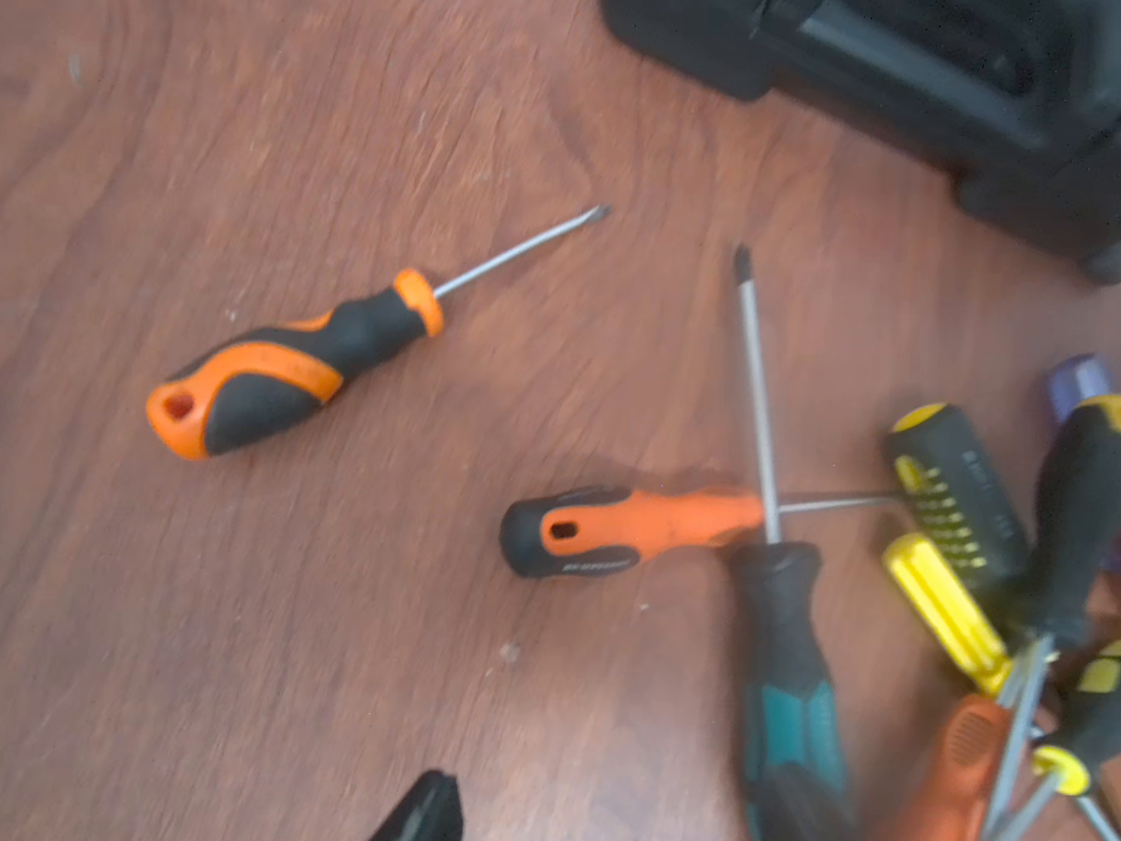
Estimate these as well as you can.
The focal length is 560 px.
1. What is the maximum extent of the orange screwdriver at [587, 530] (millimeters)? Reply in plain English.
The estimated length of the orange screwdriver at [587, 530] is 86 millimeters.
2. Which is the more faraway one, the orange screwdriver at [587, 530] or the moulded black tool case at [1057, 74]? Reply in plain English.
Of the orange screwdriver at [587, 530] and the moulded black tool case at [1057, 74], the more distant from the viewpoint is the moulded black tool case.
